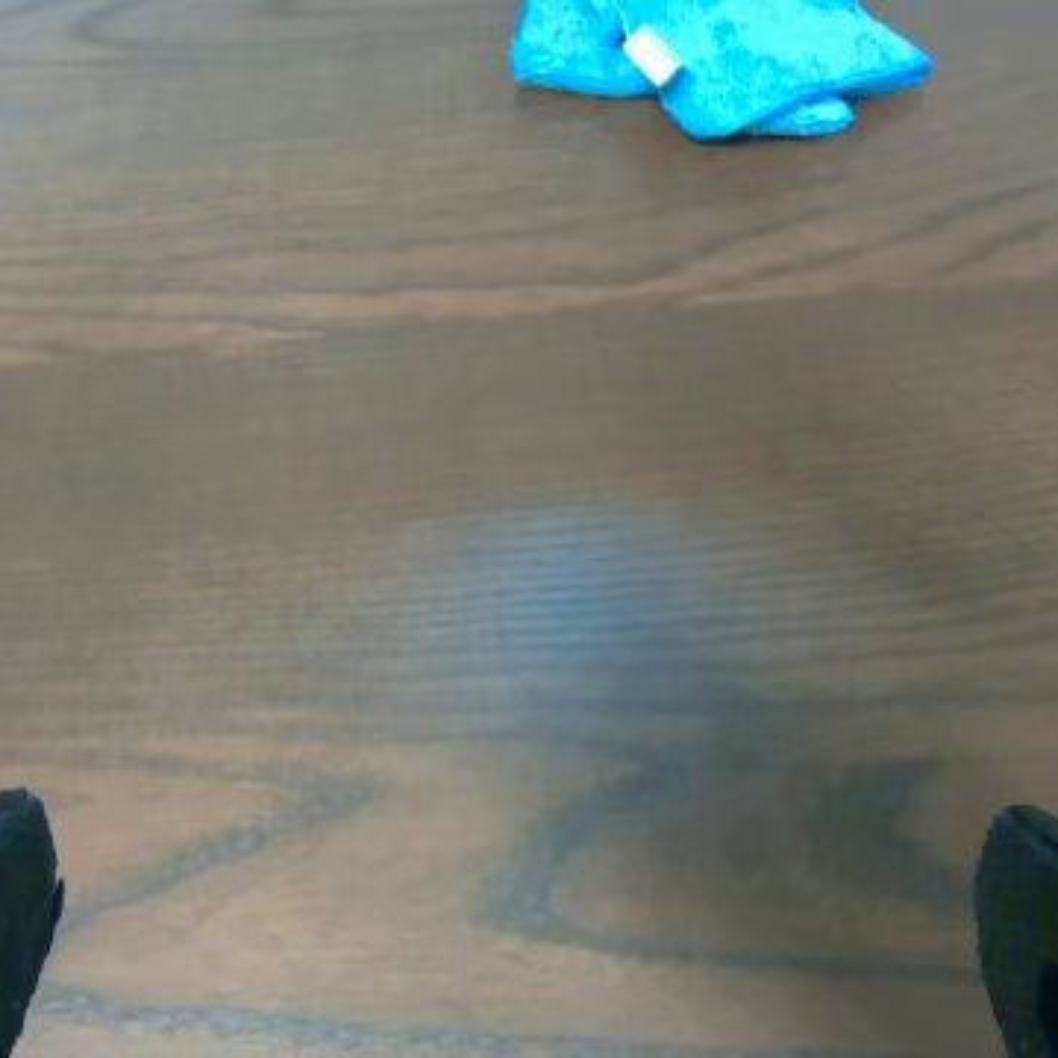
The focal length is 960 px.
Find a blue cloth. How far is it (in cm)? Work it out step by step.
Location: (780, 57)
Endpoints: (512, 70), (930, 70)
Span in pixels = 930 - 512 = 418 px
Actual span ≈ 18.3 cm
Depth = focal length × actual span / span in pixels = 960 × 18.3 / 418 = 42.0 cm
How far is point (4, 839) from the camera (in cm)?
8.8
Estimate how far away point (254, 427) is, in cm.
35.4
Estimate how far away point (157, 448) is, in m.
0.353
